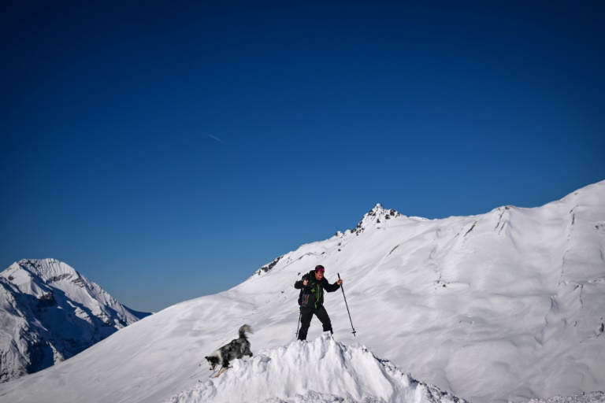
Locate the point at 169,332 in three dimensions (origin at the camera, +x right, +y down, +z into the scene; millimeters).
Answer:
(-20543, 20299, 58000)

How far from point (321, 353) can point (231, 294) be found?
232 ft

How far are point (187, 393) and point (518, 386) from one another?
15340mm

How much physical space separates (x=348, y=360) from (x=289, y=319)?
33.4 metres

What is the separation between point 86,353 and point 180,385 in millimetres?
41665

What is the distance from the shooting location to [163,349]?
2069 inches

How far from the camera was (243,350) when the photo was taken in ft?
33.0

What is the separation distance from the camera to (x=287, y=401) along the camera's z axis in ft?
23.5

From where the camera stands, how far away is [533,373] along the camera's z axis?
17.1m

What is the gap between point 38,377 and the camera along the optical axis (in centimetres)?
6394

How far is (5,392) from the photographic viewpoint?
62.5m

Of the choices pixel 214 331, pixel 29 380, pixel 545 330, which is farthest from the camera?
pixel 29 380

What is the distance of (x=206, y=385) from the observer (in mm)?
7781

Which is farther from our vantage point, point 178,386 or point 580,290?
point 178,386

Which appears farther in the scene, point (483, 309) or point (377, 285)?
point (377, 285)

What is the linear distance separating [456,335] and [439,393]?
15924 mm

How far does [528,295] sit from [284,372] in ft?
72.3

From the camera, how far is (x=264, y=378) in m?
7.70

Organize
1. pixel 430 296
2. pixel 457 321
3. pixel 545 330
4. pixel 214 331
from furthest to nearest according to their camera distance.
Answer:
pixel 214 331 > pixel 430 296 > pixel 457 321 > pixel 545 330

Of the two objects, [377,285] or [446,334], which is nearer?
[446,334]

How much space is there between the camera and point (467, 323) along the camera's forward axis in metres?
23.0

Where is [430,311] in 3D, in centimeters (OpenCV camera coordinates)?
(909, 780, 2661)

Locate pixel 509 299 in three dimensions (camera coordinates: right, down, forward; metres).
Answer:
(13.35, 6.33, 24.19)
